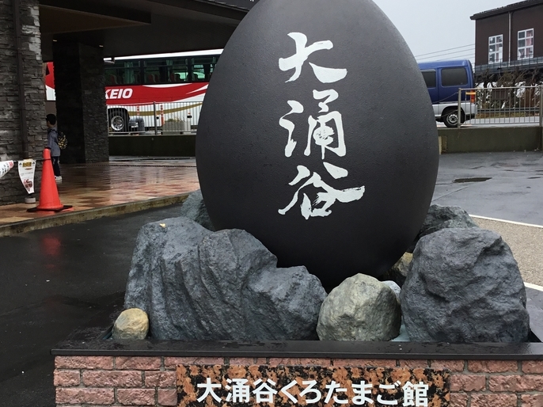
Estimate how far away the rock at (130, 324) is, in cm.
283.0
